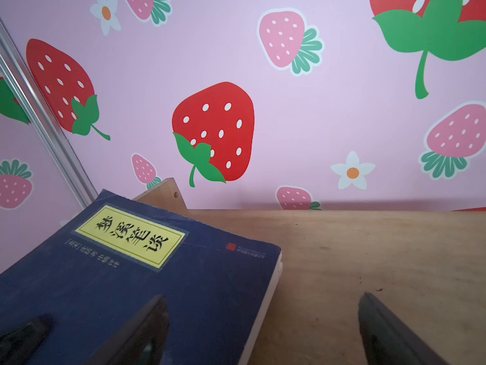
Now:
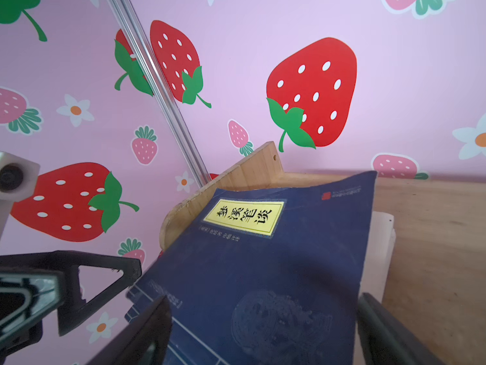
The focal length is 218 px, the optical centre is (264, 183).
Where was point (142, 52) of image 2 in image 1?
[12, 71]
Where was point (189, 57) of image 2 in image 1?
[80, 84]
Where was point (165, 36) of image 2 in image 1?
[48, 58]
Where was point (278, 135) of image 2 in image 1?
[188, 169]
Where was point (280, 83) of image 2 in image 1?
[186, 119]
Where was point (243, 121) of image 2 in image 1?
[149, 155]
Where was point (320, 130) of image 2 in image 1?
[228, 165]
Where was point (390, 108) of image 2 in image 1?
[284, 147]
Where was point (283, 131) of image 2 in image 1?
[192, 165]
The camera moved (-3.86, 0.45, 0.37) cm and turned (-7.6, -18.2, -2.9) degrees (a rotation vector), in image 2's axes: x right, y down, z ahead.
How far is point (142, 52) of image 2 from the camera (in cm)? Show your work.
In image 1: (12, 71)
Lens distortion: small, but non-square pixels can throw off triangulation
Estimated depth ≈ 56.7 cm
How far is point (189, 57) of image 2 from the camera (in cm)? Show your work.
In image 1: (80, 84)
Lens distortion: small, but non-square pixels can throw off triangulation
Estimated depth ≈ 51.7 cm
